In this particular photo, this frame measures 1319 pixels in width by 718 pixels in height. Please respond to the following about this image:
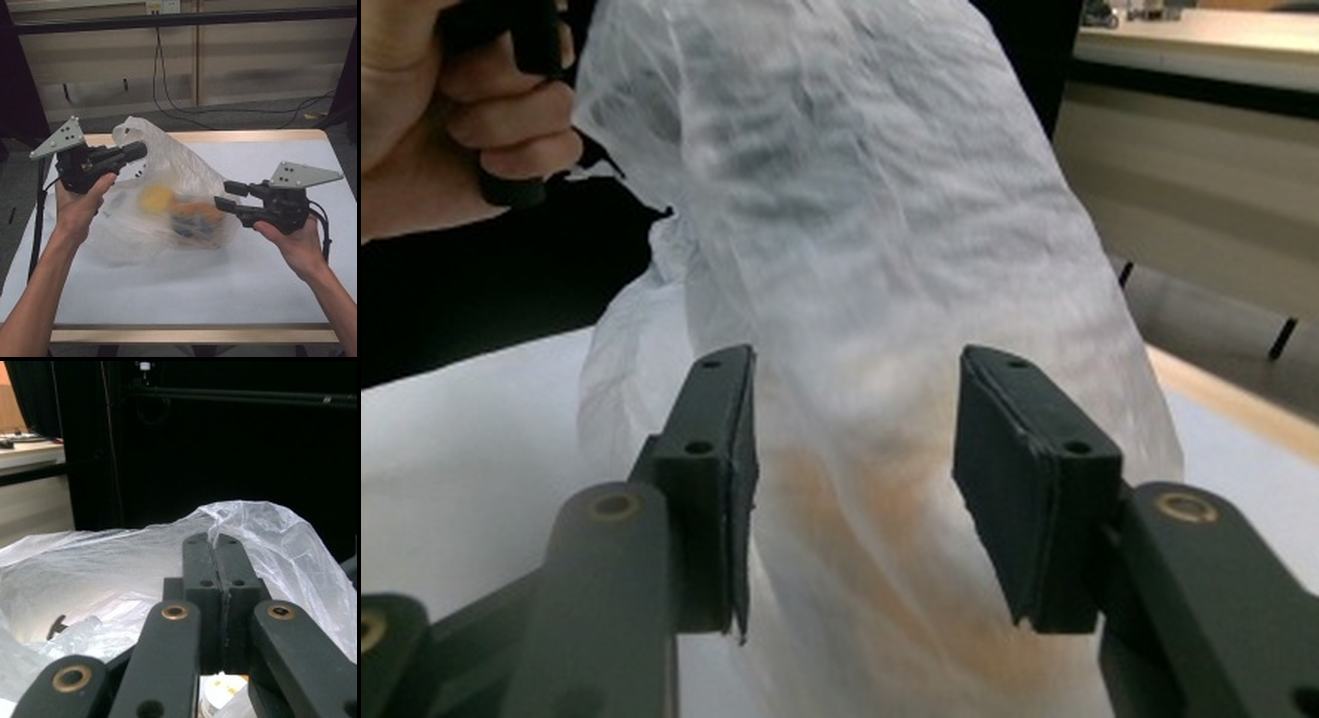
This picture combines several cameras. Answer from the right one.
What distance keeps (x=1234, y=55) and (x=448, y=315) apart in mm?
1500

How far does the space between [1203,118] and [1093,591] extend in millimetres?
1591

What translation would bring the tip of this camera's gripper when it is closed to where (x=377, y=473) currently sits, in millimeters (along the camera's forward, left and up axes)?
(286, 300, -68)

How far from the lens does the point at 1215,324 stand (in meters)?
1.906

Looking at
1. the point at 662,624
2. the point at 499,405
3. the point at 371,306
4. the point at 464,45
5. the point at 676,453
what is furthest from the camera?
the point at 371,306

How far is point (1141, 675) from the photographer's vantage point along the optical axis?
0.233ft

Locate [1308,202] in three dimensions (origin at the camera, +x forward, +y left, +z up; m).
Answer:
(1.298, -0.896, 0.302)

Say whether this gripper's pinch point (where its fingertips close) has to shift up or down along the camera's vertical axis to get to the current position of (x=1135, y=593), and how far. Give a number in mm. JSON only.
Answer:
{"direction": "down", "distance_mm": 19}

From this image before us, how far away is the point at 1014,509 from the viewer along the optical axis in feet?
0.285

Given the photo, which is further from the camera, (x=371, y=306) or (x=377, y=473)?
(x=371, y=306)

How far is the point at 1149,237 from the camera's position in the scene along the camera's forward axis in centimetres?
157.6

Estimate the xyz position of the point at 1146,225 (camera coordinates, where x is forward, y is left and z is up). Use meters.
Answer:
(1.571, -0.718, 0.313)

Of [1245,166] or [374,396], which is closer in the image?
[374,396]

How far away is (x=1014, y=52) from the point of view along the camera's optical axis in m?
1.228

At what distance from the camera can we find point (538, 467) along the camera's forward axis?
40.4cm

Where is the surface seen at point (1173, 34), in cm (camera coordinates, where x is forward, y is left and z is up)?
(143.0, -71.2, 69.6)

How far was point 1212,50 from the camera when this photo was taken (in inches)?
51.03

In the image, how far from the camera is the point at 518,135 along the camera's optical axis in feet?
0.764

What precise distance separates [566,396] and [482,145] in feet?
0.877

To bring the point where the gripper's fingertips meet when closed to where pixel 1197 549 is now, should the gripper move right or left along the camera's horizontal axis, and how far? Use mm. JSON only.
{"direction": "right", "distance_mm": 33}

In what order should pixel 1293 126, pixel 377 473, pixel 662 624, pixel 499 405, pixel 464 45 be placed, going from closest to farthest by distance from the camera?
pixel 662 624 < pixel 464 45 < pixel 377 473 < pixel 499 405 < pixel 1293 126

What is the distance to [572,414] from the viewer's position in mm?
450

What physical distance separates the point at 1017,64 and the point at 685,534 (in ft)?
4.398

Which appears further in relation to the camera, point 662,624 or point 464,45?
point 464,45

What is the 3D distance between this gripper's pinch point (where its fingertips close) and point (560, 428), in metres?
0.380

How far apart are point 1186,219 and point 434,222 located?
5.163ft

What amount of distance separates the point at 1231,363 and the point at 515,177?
1883 millimetres
